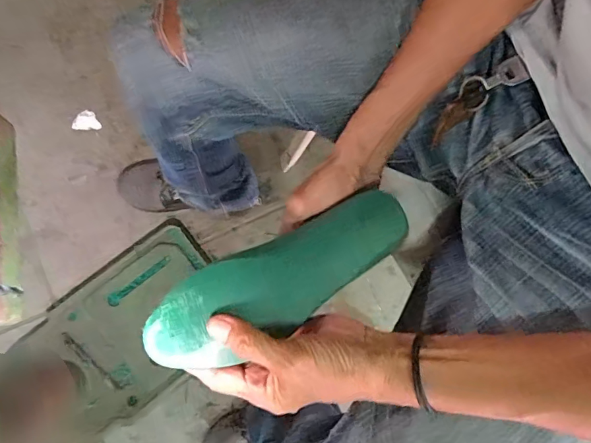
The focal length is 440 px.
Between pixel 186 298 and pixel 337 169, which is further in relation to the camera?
pixel 337 169

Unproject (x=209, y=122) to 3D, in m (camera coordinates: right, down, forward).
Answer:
(-0.091, -0.104, 0.451)

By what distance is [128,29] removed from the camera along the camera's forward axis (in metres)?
0.378

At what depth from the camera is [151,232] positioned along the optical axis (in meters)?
0.875

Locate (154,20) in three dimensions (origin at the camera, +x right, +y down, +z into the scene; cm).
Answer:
(-12.3, -17.4, 37.1)

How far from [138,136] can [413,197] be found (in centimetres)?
65.5

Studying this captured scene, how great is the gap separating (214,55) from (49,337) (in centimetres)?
62.9

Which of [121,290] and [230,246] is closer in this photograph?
[121,290]

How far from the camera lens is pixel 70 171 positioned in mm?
865

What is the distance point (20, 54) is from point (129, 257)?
19.99 inches

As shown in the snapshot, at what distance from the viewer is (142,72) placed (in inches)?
15.52

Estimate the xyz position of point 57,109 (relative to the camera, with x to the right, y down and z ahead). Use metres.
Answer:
(-0.504, -0.237, 0.896)

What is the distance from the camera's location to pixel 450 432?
33.5 centimetres

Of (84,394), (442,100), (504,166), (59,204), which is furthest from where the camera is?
(59,204)

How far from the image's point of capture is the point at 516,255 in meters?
0.374

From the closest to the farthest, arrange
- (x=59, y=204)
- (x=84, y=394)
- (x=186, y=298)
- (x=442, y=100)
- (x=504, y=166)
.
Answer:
(x=186, y=298)
(x=504, y=166)
(x=442, y=100)
(x=84, y=394)
(x=59, y=204)

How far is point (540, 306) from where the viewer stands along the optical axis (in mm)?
351

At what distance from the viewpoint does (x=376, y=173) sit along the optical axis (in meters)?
0.414

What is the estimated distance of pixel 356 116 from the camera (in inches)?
15.57

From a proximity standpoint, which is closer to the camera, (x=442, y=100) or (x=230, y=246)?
(x=442, y=100)

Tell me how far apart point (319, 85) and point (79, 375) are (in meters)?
0.662

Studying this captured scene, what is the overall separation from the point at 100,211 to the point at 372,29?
2.262ft

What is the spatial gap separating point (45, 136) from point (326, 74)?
72.5 cm
